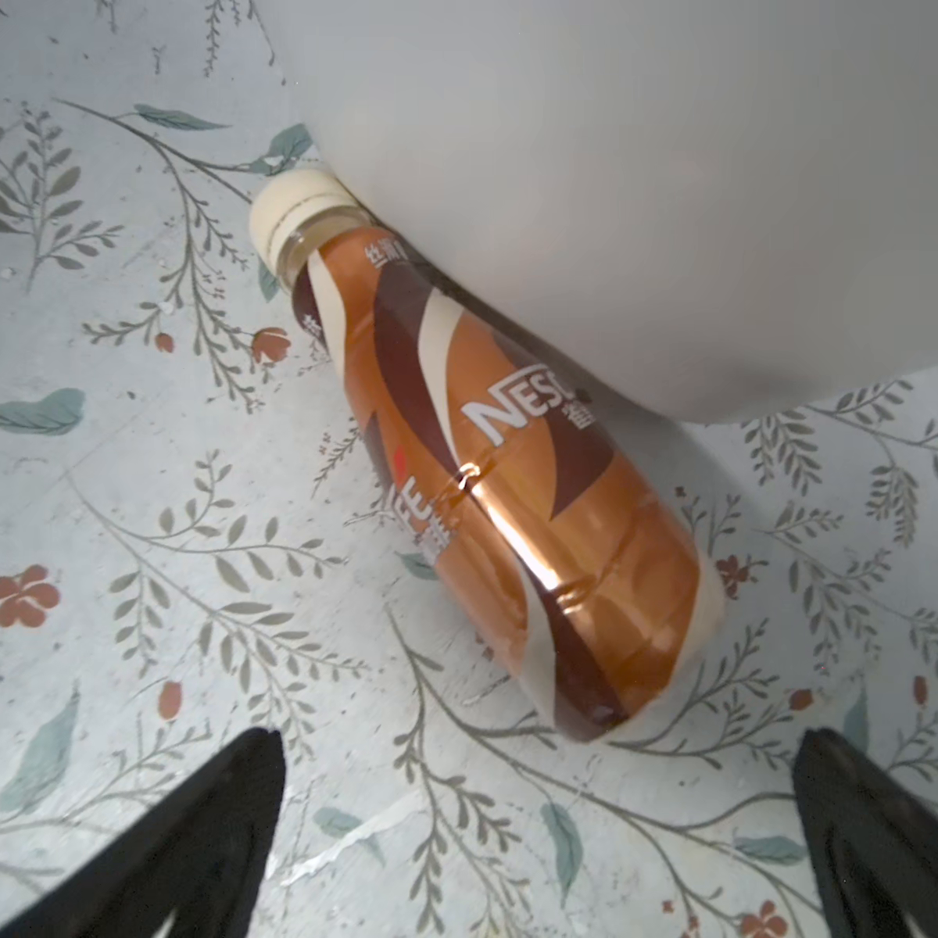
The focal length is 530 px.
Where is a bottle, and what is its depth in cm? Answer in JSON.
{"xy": [577, 571], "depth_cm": 11.7}
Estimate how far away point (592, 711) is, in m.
0.12
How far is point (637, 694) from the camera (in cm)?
11.6
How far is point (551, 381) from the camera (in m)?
0.14
